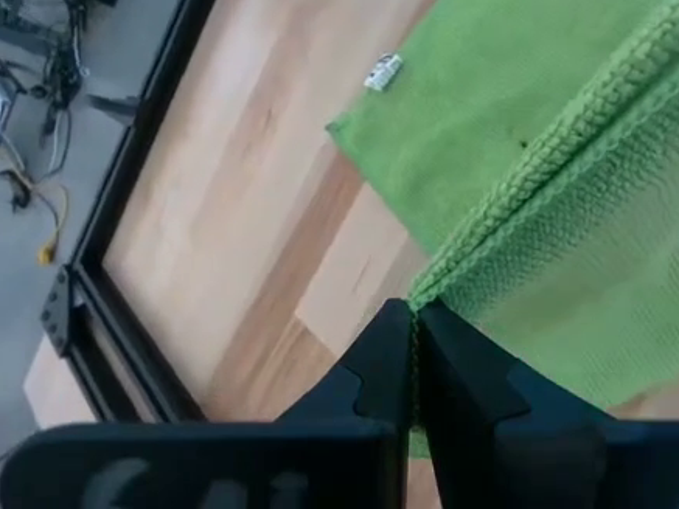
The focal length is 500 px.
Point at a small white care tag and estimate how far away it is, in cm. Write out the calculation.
Position in the image: (390, 64)
Endpoints: (372, 88), (396, 54)
Size in the image = sqrt((396 - 372)^2 + (88 - 54)^2) = 42 px
True size: about 2.4 cm
Distance = focal length * true size / size in the image = 500 * 2.4 / 42 = 28.6 cm
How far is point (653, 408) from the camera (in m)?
0.195
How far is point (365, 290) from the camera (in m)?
0.284
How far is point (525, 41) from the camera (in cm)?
24.6
